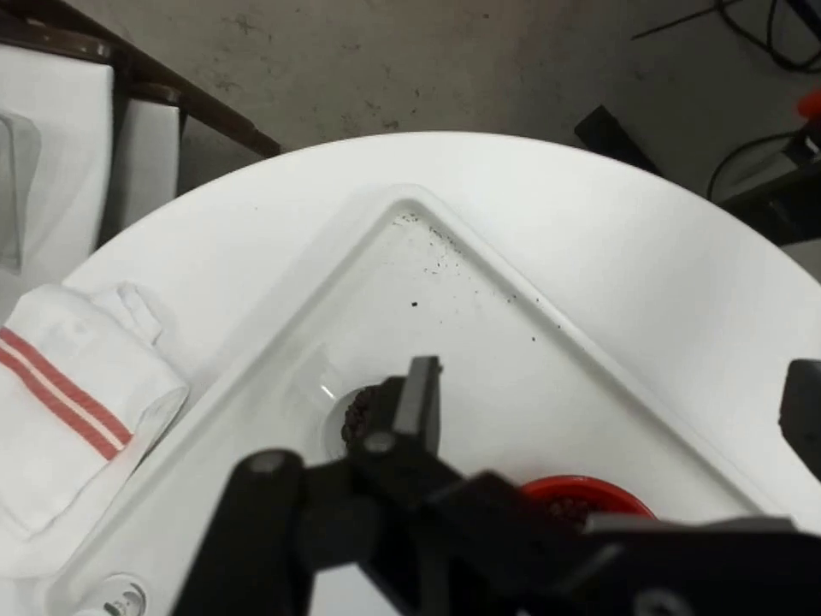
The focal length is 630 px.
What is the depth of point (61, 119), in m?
0.68
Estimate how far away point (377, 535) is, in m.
0.11
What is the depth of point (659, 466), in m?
0.51
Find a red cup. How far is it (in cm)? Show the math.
Pixel: (564, 486)
Endpoints: (528, 483), (641, 502)
Size in the image = sqrt((641 - 528)^2 + (502 - 483)^2) = 115 px
True size: about 8.9 cm
Distance = focal length * true size / size in the image = 630 * 8.9 / 115 = 48.8 cm
